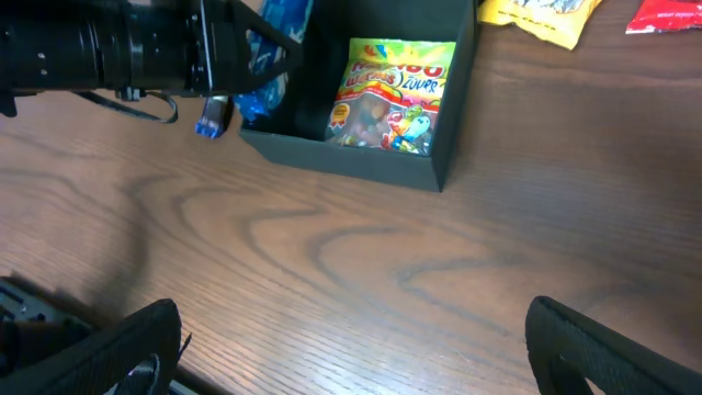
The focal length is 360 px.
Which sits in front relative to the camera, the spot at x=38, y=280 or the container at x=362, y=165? the container at x=362, y=165
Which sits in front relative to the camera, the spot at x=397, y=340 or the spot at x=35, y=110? the spot at x=397, y=340
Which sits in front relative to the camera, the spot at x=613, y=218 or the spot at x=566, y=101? the spot at x=613, y=218
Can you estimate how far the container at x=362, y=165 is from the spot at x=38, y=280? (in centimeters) 49.0 centimeters
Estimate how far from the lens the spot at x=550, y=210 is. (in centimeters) 31.3 centimeters
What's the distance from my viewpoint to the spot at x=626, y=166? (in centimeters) 30.6 centimeters
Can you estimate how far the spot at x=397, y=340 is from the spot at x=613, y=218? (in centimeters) 21.0 centimeters
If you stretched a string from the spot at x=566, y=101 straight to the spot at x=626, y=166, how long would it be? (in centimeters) 8.1 centimeters
